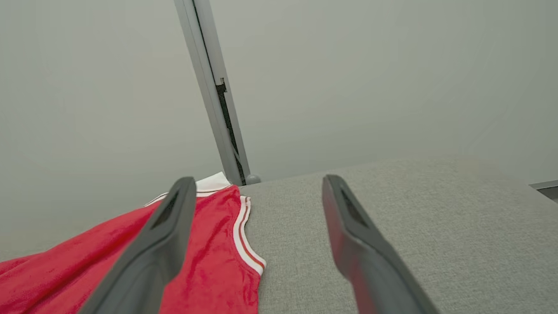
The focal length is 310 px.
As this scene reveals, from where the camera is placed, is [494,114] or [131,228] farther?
[494,114]

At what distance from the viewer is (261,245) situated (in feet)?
1.178

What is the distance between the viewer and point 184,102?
0.729 metres

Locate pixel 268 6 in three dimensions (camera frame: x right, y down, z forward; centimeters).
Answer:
(-2.4, -32.1, 66.4)

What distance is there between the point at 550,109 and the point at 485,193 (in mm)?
562

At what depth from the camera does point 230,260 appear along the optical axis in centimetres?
33.6

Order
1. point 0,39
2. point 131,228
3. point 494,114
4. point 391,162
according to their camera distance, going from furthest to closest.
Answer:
point 494,114, point 0,39, point 391,162, point 131,228

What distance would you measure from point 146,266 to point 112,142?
78.4 centimetres

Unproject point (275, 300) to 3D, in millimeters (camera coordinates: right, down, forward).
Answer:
(-4, 132, 287)

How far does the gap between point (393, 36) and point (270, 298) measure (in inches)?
24.49

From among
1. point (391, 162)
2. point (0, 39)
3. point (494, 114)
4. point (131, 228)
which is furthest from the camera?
point (494, 114)

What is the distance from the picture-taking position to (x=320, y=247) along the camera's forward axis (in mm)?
344

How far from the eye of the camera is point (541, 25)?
2.275ft

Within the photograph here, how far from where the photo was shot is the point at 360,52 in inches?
27.99

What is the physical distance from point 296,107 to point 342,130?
0.129 metres

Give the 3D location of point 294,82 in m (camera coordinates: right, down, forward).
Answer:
(0.036, -0.173, 0.735)

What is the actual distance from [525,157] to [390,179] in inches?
23.56

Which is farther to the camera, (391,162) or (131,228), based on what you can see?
(391,162)

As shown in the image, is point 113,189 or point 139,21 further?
point 113,189

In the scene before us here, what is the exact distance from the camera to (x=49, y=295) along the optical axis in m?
0.319

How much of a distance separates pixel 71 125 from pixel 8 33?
234mm

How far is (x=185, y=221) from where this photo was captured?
89 mm

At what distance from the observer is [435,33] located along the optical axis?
0.697 m
